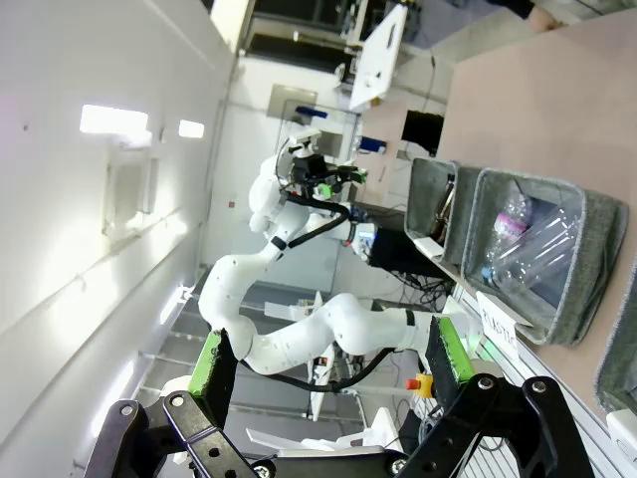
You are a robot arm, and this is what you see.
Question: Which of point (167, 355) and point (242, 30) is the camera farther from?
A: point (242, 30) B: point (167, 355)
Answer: A

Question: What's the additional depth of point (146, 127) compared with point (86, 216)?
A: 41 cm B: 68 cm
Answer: B

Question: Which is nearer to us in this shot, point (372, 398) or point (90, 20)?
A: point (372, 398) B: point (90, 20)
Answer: B

